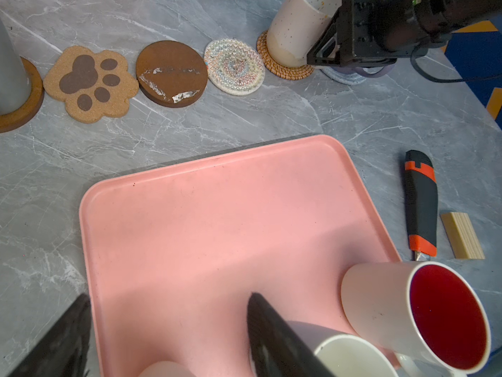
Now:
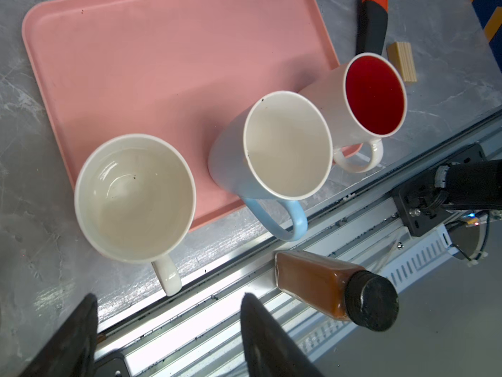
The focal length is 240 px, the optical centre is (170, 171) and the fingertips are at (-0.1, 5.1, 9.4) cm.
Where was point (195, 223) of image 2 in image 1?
out of view
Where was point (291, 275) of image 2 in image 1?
out of view
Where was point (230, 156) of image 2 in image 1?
out of view
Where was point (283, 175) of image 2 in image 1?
out of view
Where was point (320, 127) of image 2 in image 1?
[389, 375]
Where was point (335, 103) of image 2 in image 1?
[398, 315]
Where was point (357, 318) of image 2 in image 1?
out of view
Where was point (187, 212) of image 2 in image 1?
out of view
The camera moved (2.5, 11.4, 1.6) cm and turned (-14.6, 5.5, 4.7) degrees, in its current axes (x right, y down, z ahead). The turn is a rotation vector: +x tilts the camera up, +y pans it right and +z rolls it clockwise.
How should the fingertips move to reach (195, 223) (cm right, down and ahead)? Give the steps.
In image 1: out of view, so can't triangulate
Depth by eye ~ 26.9 cm
Right of the camera ~ 2.9 cm
Down from the camera ~ 5.5 cm
From the fingertips = (right, down, depth) - fingertips = (2.9, 5.5, 26.9) - (-0.1, 5.1, 9.4) = (3.0, 0.4, 17.5) cm
Would closing now pinch that exact spot? no
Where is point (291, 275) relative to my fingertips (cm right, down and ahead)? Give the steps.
In image 1: out of view, so can't triangulate
Depth by eye ~ 26.8 cm
Right of the camera ~ 13.6 cm
Down from the camera ~ 10.9 cm
From the fingertips = (right, down, depth) - fingertips = (13.6, 10.9, 26.8) - (-0.1, 5.1, 9.4) = (13.7, 5.8, 17.4) cm
Would closing now pinch that exact spot? no
